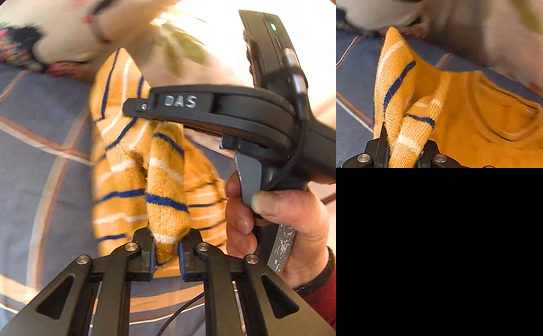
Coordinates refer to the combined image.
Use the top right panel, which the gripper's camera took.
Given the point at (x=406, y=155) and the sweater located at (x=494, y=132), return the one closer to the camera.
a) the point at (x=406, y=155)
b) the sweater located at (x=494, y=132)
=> a) the point at (x=406, y=155)
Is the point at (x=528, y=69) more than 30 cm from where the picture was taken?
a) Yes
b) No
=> b) No
